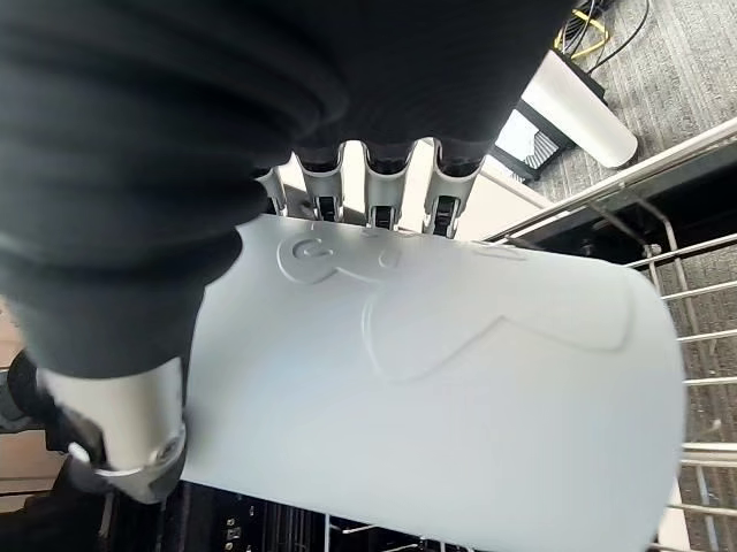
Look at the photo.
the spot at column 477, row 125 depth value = 7.3 centimetres
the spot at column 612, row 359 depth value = 9.3 centimetres
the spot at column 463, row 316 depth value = 9.8 centimetres
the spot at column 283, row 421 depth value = 9.4 centimetres
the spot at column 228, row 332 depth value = 9.8 centimetres
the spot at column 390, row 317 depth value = 9.7 centimetres
